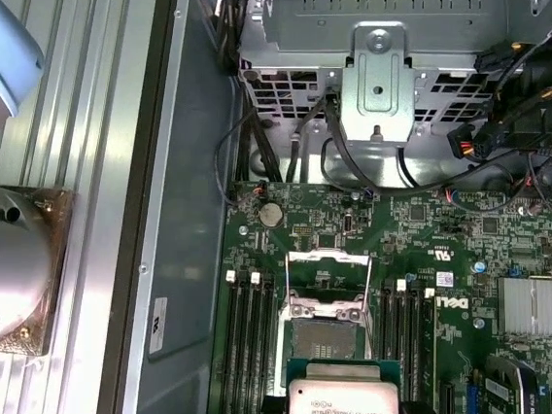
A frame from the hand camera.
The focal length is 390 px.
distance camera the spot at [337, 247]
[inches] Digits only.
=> 12.5
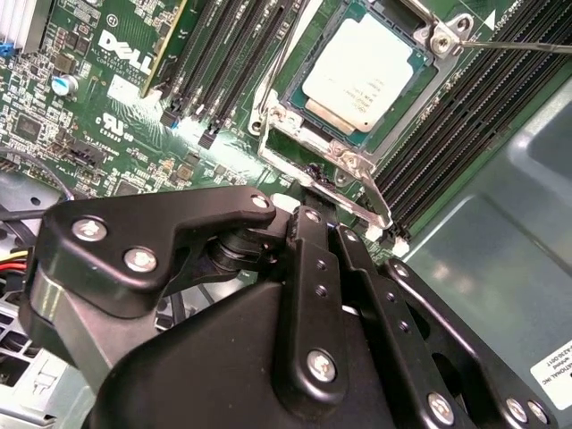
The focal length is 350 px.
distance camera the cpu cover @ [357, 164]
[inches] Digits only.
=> 7.6
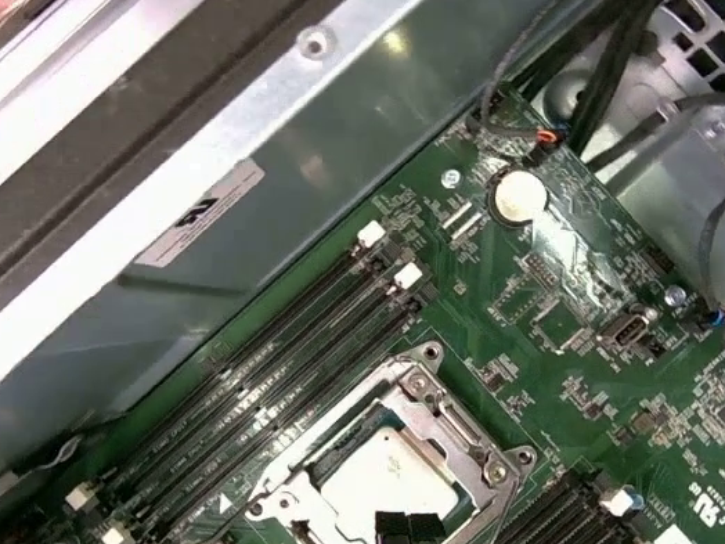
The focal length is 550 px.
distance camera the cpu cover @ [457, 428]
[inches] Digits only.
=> 8.2
